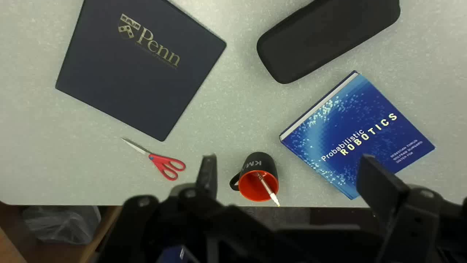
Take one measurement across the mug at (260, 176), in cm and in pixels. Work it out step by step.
True size ≈ 10.7 cm
Edge pixels: (246, 197), (273, 159)
Apparent size = √((273 - 246)² + (197 - 159)²) = 47 px
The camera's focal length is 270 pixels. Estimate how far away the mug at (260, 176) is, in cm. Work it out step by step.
Distance from the camera = focal length × true size / apparent size = 270 × 10.7 / 47 = 61.5 cm
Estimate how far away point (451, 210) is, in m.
0.112
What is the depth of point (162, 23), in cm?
50.7
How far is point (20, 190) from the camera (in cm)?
81.2
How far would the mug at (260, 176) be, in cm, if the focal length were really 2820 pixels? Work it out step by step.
Distance from the camera = focal length × true size / apparent size = 2820 × 10.7 / 47 = 642.0 cm
